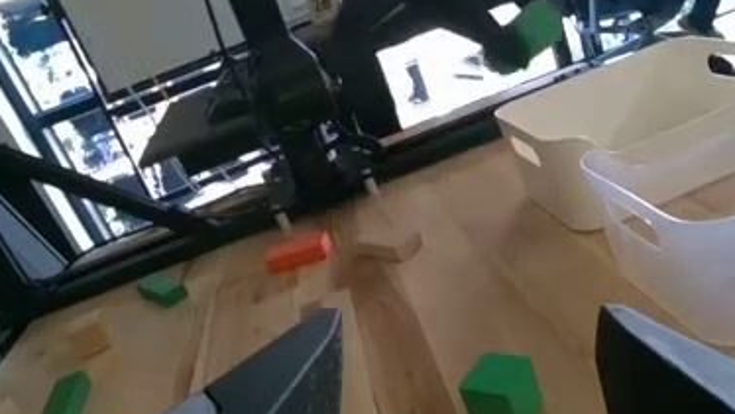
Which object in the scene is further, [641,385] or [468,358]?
[468,358]

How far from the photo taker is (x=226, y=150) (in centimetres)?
103.8

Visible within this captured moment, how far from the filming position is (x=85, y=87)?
3479mm

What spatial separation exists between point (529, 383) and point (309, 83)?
1.466ft

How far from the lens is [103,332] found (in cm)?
60.7

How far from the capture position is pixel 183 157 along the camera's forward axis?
3.415 ft

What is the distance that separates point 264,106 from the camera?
0.679 meters

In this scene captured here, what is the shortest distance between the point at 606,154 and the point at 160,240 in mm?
540

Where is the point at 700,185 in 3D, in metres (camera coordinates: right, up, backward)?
(0.257, 0.017, -0.473)

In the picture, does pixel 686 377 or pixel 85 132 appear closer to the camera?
pixel 686 377

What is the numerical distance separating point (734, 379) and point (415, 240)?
0.485 metres

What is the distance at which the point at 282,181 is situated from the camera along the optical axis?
2.480ft

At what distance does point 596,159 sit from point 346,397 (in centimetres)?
22.2

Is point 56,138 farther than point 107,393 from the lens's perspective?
Yes

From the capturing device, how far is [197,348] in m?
0.536

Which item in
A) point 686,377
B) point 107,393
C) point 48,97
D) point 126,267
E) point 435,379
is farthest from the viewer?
point 48,97

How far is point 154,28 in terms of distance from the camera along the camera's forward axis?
3.196m

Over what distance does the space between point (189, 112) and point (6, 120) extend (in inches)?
103.46

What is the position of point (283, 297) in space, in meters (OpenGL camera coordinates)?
(-0.072, -0.080, -0.567)

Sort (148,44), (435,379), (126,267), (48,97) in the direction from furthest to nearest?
1. (48,97)
2. (148,44)
3. (126,267)
4. (435,379)

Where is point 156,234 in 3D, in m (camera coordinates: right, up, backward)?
(-0.252, -0.034, -0.787)

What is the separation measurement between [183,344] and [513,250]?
0.950ft

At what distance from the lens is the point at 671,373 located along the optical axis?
0.255 ft
